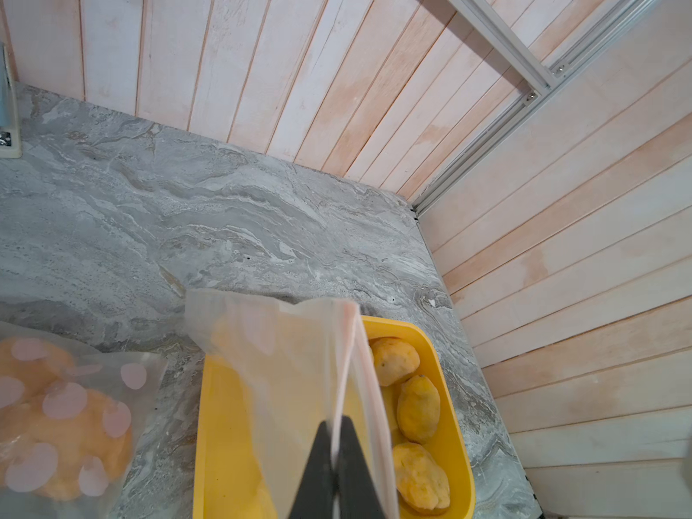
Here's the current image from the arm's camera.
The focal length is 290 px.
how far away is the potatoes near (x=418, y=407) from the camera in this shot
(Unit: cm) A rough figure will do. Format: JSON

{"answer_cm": 40}

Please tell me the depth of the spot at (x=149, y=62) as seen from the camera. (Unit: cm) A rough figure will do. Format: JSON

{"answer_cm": 41}

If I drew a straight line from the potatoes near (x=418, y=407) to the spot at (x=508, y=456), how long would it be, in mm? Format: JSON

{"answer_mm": 291}

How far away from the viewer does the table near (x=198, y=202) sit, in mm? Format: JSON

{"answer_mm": 441}

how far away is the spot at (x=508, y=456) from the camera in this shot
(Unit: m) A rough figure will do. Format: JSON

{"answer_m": 0.55}

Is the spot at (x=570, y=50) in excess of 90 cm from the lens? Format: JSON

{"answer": false}

